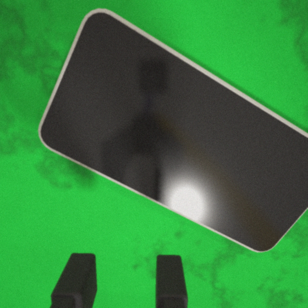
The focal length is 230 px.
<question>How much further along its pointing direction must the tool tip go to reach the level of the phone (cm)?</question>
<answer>4 cm</answer>
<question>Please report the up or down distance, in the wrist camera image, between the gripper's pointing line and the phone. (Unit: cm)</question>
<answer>6 cm up</answer>
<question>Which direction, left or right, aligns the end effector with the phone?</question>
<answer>right</answer>
